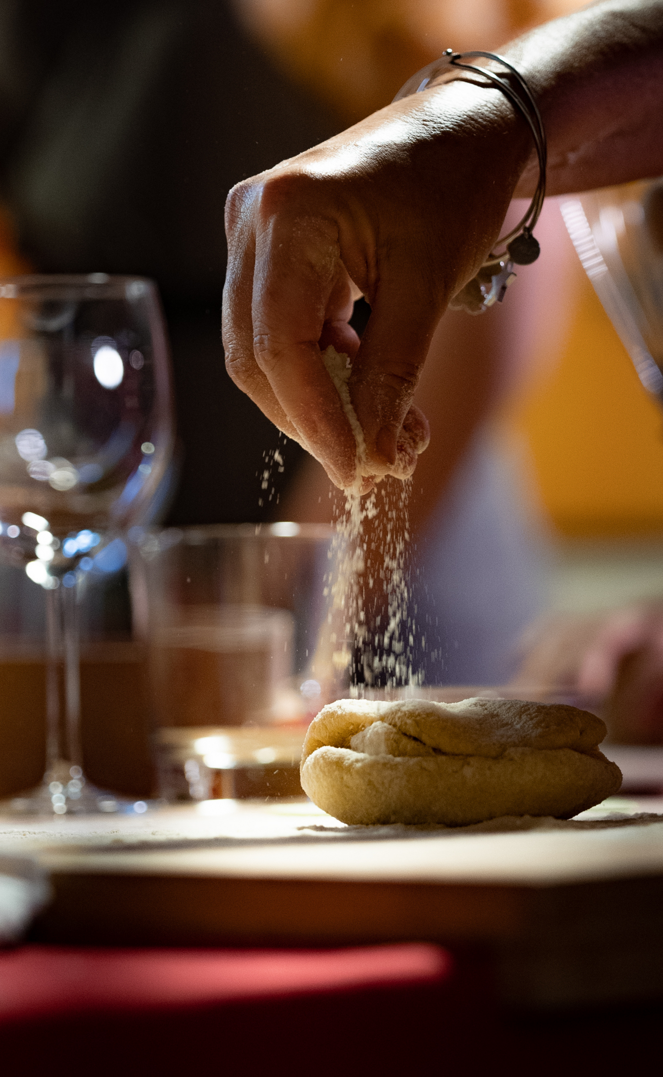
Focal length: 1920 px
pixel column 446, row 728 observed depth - 67.1 cm
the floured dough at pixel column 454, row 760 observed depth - 66.3 cm
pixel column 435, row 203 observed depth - 65.1 cm
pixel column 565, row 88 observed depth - 74.8 cm
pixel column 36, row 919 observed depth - 54.3 cm
